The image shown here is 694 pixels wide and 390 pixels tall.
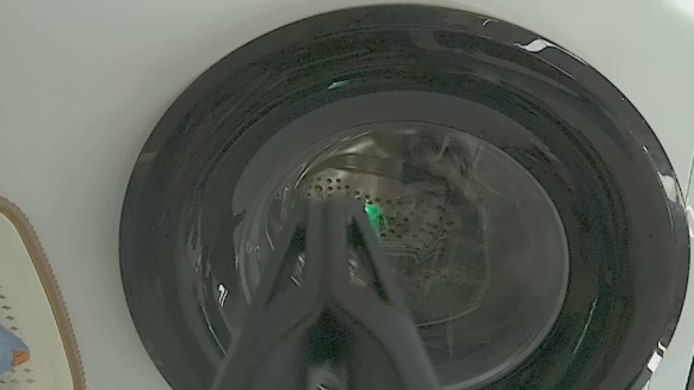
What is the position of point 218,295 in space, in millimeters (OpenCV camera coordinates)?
(-110, 84, 522)

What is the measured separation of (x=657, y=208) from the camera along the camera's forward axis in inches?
16.71

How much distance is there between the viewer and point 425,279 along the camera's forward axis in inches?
22.03

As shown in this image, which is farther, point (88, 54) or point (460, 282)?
point (460, 282)

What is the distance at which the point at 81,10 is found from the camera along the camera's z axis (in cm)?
41.7

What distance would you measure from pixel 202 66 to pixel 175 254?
0.519ft

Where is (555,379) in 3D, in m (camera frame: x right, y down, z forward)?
(0.175, 0.155, 0.528)

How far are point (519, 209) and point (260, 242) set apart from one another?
0.219m

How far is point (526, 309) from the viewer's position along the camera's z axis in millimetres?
533

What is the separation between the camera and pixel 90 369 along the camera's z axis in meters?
0.627

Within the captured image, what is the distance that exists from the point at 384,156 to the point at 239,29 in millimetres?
156

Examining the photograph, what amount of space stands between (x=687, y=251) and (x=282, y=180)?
311mm

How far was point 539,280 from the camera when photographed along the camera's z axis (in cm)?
51.7

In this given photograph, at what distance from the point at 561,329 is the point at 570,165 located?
0.159 metres

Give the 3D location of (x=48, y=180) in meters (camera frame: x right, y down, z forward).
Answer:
(-0.253, -0.012, 0.501)

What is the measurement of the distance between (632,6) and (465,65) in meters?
0.116

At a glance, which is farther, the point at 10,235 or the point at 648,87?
the point at 10,235

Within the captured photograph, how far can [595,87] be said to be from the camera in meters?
0.387

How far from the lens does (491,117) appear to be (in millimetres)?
423

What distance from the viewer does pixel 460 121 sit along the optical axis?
0.434 m

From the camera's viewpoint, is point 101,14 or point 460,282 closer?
point 101,14
